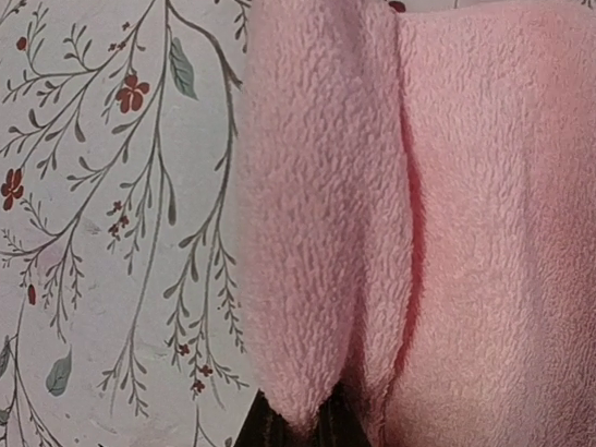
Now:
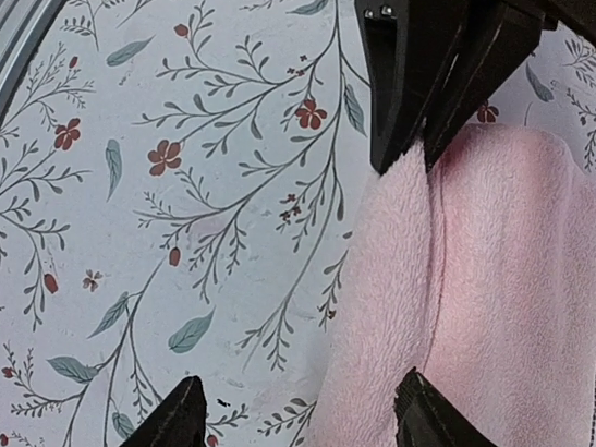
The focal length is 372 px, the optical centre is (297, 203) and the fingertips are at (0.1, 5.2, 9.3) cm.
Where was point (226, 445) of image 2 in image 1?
out of view
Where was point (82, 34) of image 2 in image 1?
out of view
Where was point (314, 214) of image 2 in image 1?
[143, 222]
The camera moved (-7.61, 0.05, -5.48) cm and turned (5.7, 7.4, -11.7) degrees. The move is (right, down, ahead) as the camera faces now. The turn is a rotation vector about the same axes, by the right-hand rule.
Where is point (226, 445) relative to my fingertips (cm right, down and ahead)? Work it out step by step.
In image 1: out of view, so can't triangulate
Depth ~ 14.0 cm
Right of the camera ~ -3.2 cm
Down from the camera ~ 10.8 cm
Offset = (right, down, depth) - fingertips = (-3.2, 10.8, 14.0) - (0.1, 5.2, 9.3) = (-3.3, 5.6, 4.7) cm
Between the fingers? no
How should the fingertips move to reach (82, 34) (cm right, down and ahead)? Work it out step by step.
In image 1: out of view, so can't triangulate
Depth ~ 18.9 cm
Right of the camera ~ -13.4 cm
Down from the camera ~ -10.6 cm
Offset = (right, down, depth) - fingertips = (-13.4, -10.6, 18.9) - (0.1, 5.2, 9.3) = (-13.5, -15.8, 9.6) cm
Between the fingers? no
